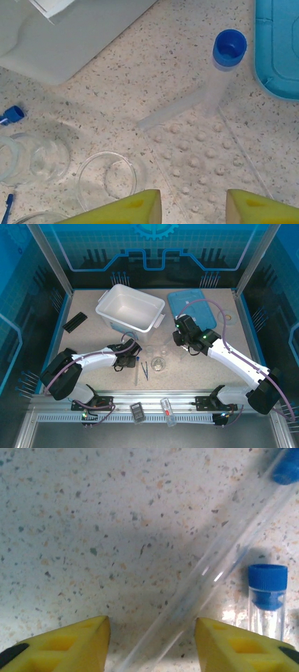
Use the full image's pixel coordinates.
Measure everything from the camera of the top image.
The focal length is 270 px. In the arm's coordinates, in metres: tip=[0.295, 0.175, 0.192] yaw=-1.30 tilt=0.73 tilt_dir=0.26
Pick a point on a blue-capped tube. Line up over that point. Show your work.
Blue-capped tube: at (230, 50)
Going straight down, the gripper lands at: (191, 187)
Error right in the picture ~ 0.018 m
Error up in the picture ~ 0.066 m
Picture right, in the arm's axes = (cos(yaw), sin(yaw)) = (cos(-1.30), sin(-1.30)) = (0.267, -0.964)
Picture up, in the arm's axes = (-sin(yaw), cos(yaw)) = (0.964, 0.267)
Move = error right * picture right + error up * picture up = 0.018 * (0.267, -0.964) + 0.066 * (0.964, 0.267) = (0.068, 0.000) m
New position = tip + move = (0.295, 0.175) + (0.068, 0.000) = (0.363, 0.175) m
Length of the move = sqrt(0.068**2 + 0.000**2) = 0.068 m
Lined up before moving (within 0.02 m)? 0.068 >= 0.02, so no
